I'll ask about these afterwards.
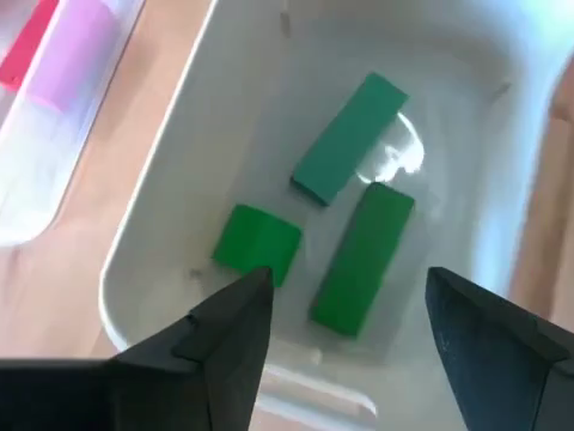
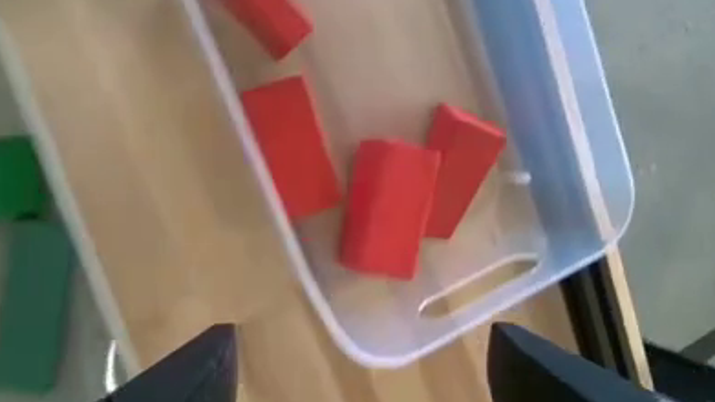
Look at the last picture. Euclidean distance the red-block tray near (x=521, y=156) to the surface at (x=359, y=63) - 101 millimeters.
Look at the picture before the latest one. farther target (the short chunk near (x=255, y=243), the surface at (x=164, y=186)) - The short chunk near (x=255, y=243).
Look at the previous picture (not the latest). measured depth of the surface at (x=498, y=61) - 202 millimeters.
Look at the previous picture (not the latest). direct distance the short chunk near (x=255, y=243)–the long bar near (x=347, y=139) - 71 millimeters.
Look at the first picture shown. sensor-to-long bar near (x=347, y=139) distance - 199 millimeters.
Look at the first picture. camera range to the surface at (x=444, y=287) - 92 millimeters.
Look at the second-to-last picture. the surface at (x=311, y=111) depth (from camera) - 214 millimeters.
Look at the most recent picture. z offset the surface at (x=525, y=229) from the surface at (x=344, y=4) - 47 millimeters.
